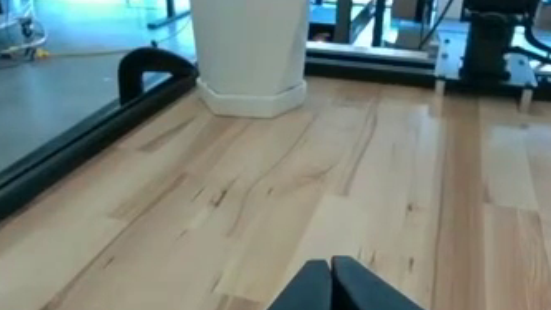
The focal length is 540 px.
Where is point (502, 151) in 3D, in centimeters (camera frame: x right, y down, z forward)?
(23.3, -0.3, 54.9)

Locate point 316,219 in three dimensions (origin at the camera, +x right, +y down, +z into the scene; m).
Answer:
(0.033, 0.052, 0.430)

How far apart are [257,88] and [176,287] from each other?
32.4cm

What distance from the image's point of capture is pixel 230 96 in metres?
0.633

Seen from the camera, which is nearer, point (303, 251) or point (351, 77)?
point (303, 251)

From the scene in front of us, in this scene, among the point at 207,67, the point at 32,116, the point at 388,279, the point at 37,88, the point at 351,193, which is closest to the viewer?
the point at 388,279

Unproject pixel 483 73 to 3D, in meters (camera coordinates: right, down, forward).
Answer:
(0.274, -0.106, 0.708)

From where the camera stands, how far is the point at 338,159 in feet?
1.741

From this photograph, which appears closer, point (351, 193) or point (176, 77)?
point (351, 193)

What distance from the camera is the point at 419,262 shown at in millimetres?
378

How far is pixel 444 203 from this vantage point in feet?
1.494

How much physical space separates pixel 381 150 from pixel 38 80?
13.183 feet

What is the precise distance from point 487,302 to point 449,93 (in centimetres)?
42.3

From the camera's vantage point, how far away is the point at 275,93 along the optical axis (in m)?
0.639

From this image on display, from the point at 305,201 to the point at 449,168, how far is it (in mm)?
157

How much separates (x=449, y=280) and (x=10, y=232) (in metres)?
0.331

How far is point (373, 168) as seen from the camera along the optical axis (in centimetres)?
51.5

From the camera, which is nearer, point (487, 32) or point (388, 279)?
point (388, 279)

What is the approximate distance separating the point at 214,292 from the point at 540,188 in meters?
0.313

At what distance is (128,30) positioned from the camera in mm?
5066

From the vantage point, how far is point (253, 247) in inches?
15.50

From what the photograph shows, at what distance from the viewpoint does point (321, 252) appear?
1.275ft

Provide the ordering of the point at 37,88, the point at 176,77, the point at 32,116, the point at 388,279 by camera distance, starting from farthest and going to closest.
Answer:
the point at 37,88 > the point at 32,116 > the point at 176,77 > the point at 388,279
